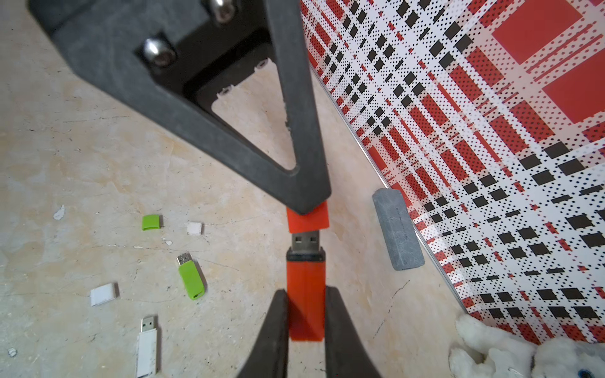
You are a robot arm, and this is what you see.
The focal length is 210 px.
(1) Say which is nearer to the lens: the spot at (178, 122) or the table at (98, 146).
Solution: The spot at (178, 122).
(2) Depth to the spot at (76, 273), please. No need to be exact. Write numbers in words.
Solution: Twenty-three centimetres.
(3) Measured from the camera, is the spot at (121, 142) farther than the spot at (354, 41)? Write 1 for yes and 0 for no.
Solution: 0
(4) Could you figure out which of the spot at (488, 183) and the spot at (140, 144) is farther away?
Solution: The spot at (488, 183).
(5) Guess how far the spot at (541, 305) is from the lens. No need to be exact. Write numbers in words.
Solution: Forty-one centimetres.
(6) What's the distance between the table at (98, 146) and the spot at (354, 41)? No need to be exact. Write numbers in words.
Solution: Fifty-eight centimetres.
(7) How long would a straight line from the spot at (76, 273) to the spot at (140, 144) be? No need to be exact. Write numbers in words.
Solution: Seventeen centimetres.
